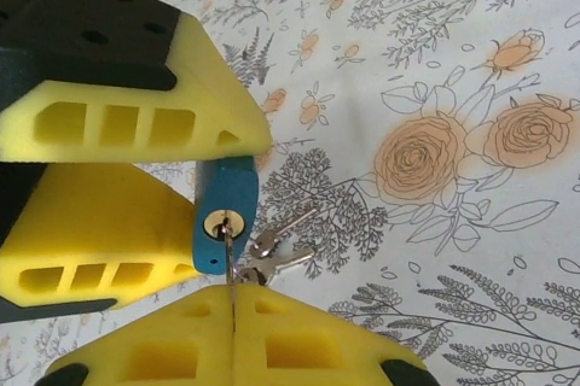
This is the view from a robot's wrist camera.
The camera sees the brass keyhole at (222, 226) at a depth of 12.1 cm.
Measured from the fingertips, the thin silver key at (228, 268) is 3.0 cm away.
